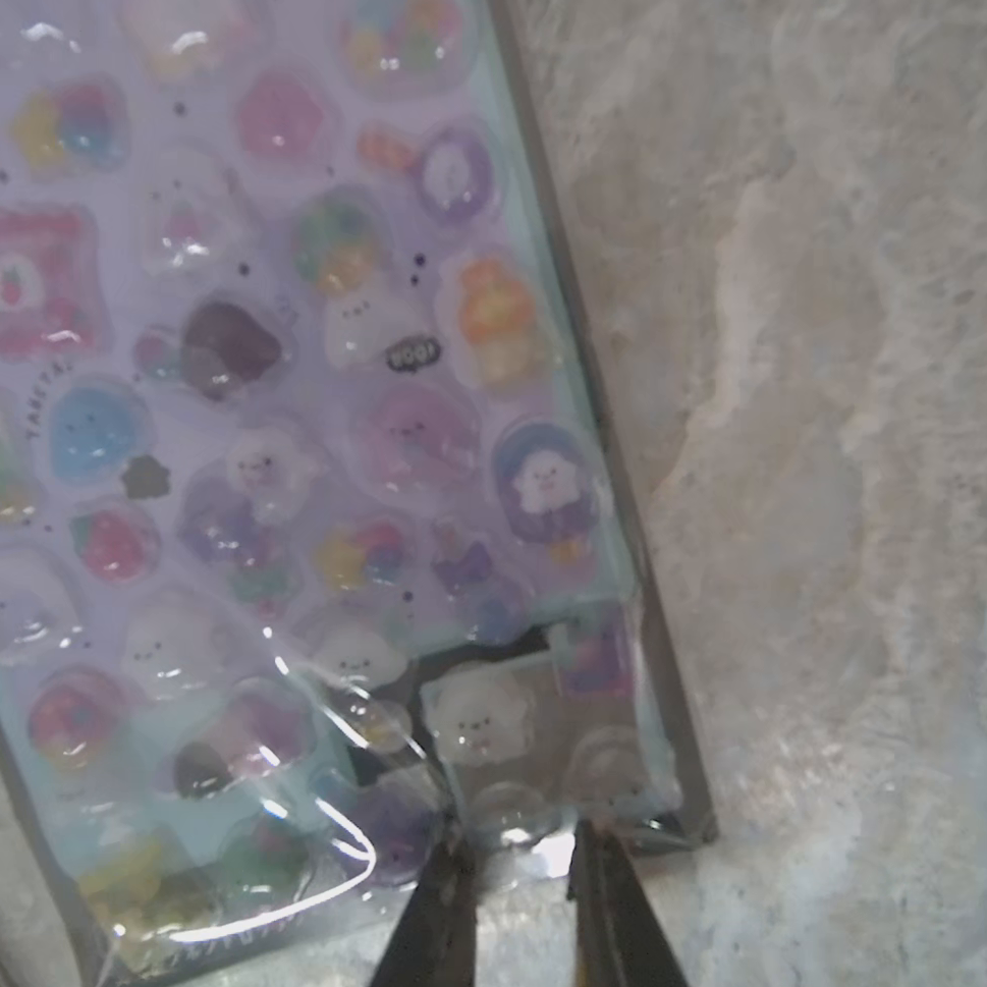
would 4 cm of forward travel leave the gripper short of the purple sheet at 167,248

no

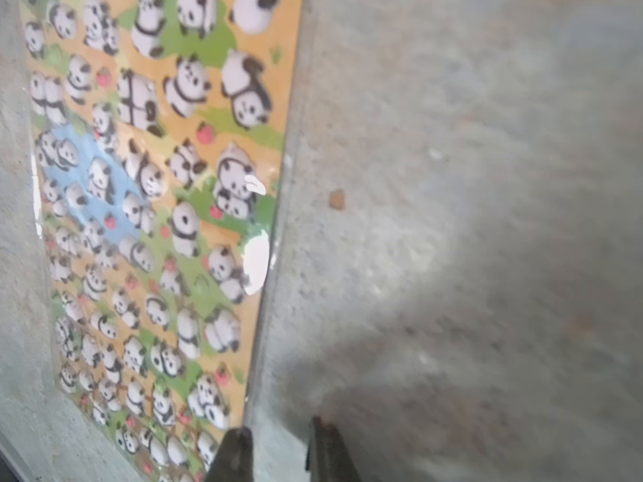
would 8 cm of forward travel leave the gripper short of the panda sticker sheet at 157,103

no

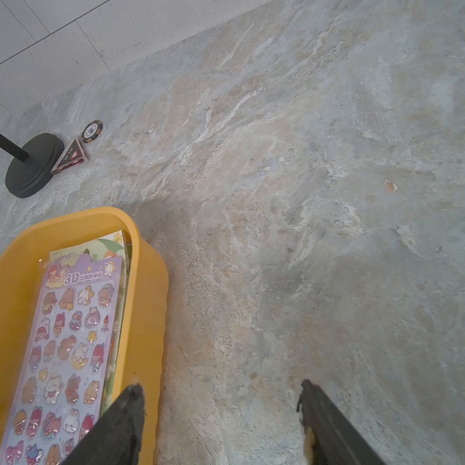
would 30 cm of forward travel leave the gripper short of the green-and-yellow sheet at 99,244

no

